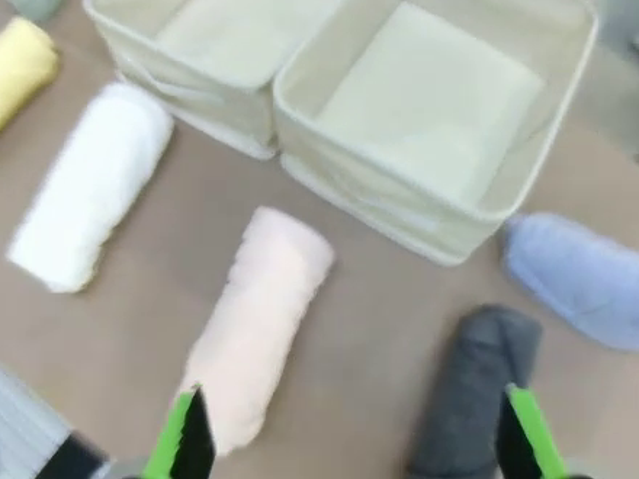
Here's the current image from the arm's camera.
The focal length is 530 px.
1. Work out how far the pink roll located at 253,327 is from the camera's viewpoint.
Around 17 inches
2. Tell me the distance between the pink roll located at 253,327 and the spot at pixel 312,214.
Around 6 inches
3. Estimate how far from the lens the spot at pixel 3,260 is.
Around 21 inches
